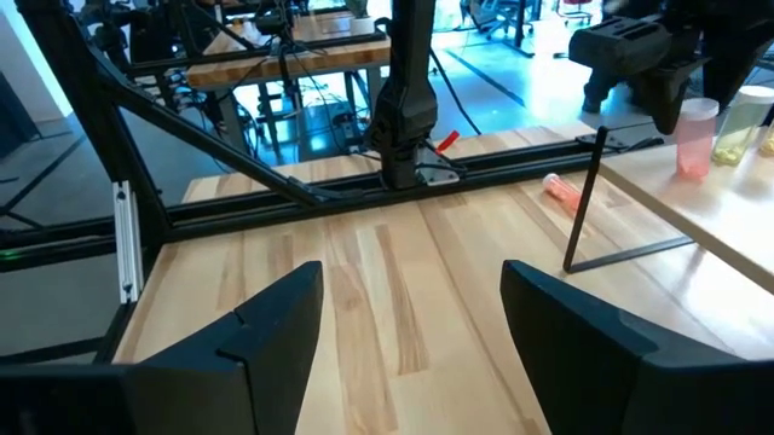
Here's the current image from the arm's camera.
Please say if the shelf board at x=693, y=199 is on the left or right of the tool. Right
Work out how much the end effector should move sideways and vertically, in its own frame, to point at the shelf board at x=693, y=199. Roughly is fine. 23 cm right; 4 cm down
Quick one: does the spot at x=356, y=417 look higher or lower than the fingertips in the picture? Lower
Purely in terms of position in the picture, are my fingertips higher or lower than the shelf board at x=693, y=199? Lower
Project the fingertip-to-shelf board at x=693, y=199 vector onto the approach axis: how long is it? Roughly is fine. 19 cm
